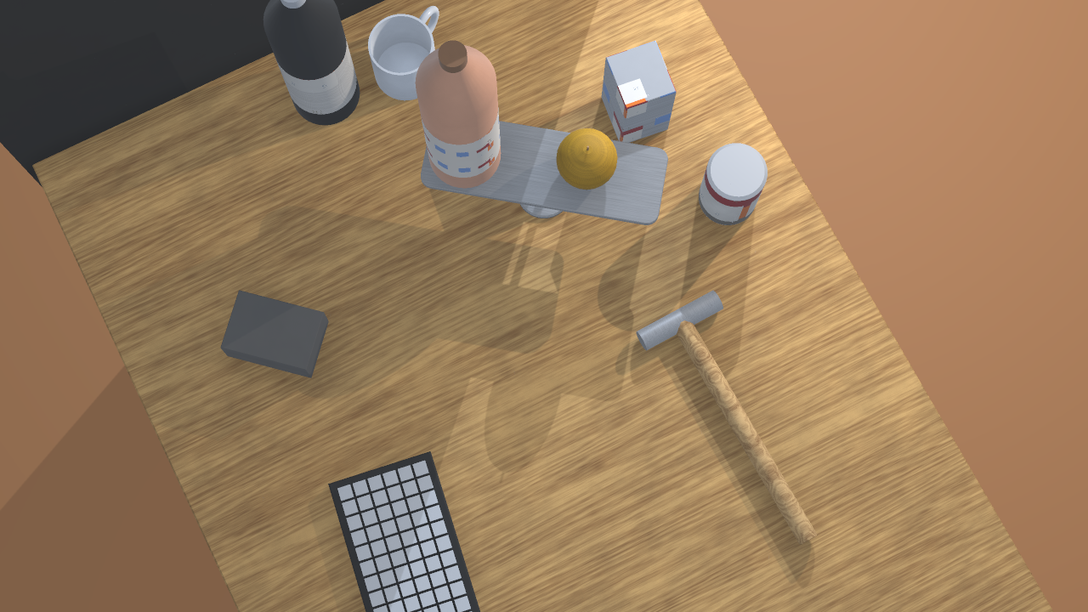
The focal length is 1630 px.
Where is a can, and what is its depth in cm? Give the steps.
Location: (732, 184)
Opposite edges: (704, 172), (759, 195)
Size in pixels = sqrt((759 - 704)^2 + (195 - 172)^2) = 60 px
Physical size ≈ 7.2 cm
Depth = focal length * physical size / size in pixels = 1630 * 7.2 / 60 = 195.6 cm
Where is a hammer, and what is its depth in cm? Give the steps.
Location: (728, 402)
Opposite edges: (675, 311), (800, 544)
Size in pixels = sqrt((800 - 675)^2 + (544 - 311)^2) = 264 px
Physical size ≈ 32.1 cm
Depth = focal length * physical size / size in pixels = 1630 * 32.1 / 264 = 198.2 cm
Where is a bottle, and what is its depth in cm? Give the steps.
Location: (460, 114)
Opposite edges: (421, 116), (498, 111)
Size in pixels = sqrt((498 - 421)^2 + (116 - 111)^2) = 77 px
Physical size ≈ 8.5 cm
Depth = focal length * physical size / size in pixels = 1630 * 8.5 / 77 = 179.9 cm
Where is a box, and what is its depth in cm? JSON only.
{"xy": [637, 92], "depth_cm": 197.6}
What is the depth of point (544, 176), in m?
1.982
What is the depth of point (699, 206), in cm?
208.2
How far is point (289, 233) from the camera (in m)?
2.069
